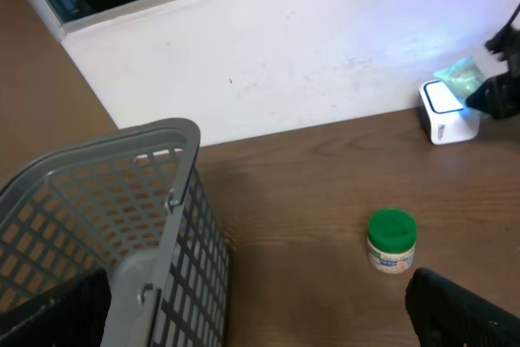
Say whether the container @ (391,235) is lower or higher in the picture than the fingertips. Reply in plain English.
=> In the picture, the container @ (391,235) appears higher than the fingertips.
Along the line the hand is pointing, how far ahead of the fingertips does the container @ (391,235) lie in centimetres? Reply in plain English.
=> The forward distance from the fingertips along the tool axis to the container @ (391,235) is 28.4 cm.
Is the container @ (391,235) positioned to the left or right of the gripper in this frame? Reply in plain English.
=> From the hand's current position, the container @ (391,235) is to the right.
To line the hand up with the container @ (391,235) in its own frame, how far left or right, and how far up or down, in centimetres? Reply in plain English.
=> The sideways and vertical offset from the gripper's axis to the container @ (391,235) is 19.1 cm to the right and 19.7 cm down.
